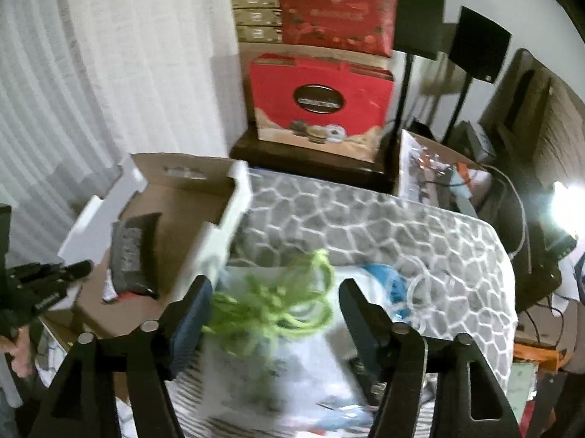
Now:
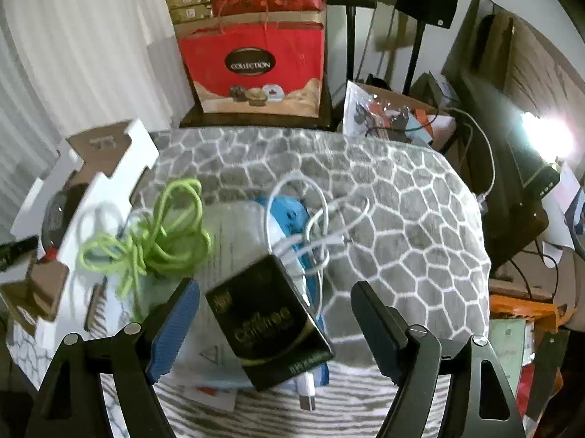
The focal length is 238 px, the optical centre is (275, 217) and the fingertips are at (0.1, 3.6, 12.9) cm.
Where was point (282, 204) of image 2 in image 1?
[386, 273]
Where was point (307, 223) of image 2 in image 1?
[406, 291]
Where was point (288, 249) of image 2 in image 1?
[393, 314]
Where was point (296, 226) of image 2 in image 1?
[397, 293]
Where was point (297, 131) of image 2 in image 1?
[387, 197]
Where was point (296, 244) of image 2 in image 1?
[399, 310]
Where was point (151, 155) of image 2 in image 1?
[247, 200]
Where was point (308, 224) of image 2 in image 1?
[407, 292]
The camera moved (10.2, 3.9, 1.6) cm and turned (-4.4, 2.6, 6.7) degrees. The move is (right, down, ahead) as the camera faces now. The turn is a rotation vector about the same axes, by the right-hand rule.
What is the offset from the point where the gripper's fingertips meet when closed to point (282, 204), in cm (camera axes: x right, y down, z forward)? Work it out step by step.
Same point in image 1: (386, 273)
Lens distortion: too large to triangulate
Depth ≈ 21.1 cm
Right of the camera = (x - centre x) · depth / focal length = (282 - 275) · 21.1 / 238 = 0.6 cm
Down from the camera = (y - centre y) · depth / focal length = (204 - 217) · 21.1 / 238 = -1.2 cm
Offset = (right, down, depth) - fingertips = (0.6, -1.2, 21.1) - (0.1, 3.6, 12.9) = (0.5, -4.8, 8.2) cm
If I closed now, would that point be between the fingertips? no
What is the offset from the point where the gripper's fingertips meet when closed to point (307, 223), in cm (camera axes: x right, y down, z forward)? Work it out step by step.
Same point in image 1: (406, 291)
Lens distortion: too large to triangulate
Depth ≈ 20.0 cm
Right of the camera = (x - centre x) · depth / focal length = (307 - 275) · 20.0 / 238 = 2.7 cm
Down from the camera = (y - centre y) · depth / focal length = (223 - 217) · 20.0 / 238 = 0.5 cm
Offset = (right, down, depth) - fingertips = (2.7, 0.5, 20.0) - (0.1, 3.6, 12.9) = (2.6, -3.1, 7.1) cm
If I closed now, would that point be between the fingertips? no
